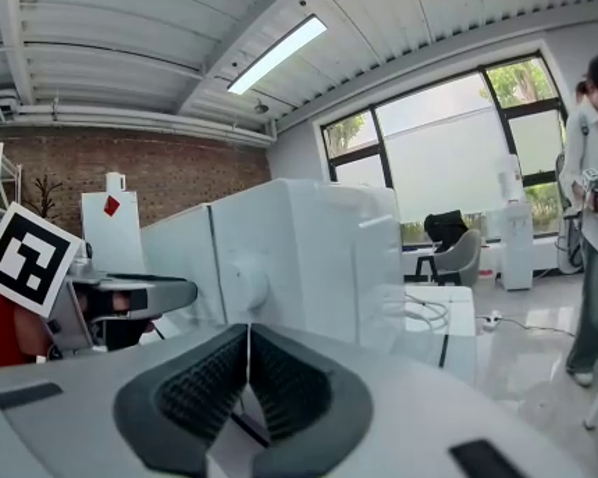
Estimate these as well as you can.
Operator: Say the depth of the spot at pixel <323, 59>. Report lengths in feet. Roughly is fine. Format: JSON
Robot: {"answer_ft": 7}
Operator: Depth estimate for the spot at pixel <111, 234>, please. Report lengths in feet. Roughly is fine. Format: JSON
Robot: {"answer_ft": 4}
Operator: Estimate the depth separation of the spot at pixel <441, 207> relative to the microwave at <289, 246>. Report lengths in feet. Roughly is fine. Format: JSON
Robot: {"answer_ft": 8}
